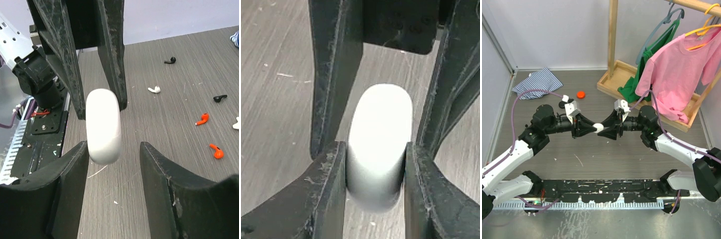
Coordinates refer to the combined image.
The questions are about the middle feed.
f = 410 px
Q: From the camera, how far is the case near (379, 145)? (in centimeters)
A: 13.5 centimeters
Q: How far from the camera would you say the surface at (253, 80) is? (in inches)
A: 17.8 inches
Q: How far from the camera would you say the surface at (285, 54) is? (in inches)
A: 18.7 inches
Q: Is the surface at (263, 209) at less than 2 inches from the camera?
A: nope
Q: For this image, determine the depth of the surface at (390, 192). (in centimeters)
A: 14.0 centimeters
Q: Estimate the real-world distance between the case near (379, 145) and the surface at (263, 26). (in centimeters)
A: 39.6 centimeters
